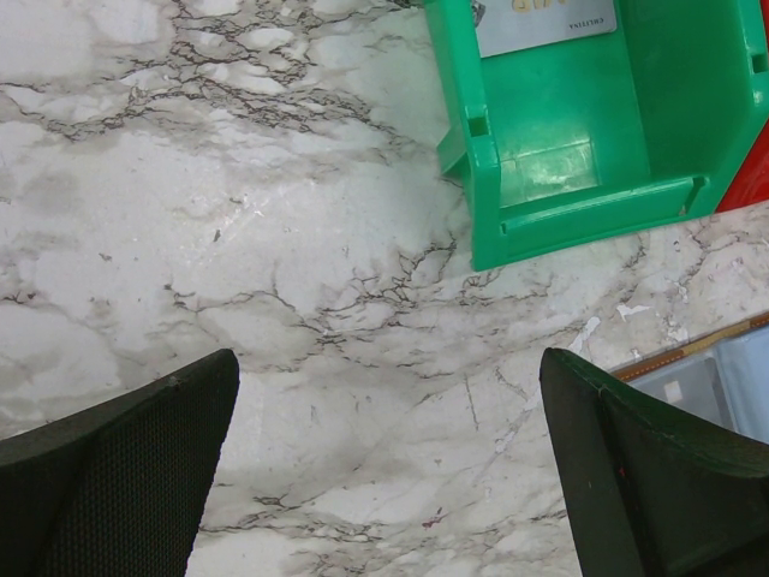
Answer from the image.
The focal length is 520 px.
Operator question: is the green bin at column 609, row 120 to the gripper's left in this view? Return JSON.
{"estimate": false}
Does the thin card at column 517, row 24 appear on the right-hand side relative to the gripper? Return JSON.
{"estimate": true}
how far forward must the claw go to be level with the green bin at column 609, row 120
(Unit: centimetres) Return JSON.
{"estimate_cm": 15.9}
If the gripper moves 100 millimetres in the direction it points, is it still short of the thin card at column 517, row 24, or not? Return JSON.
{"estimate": true}
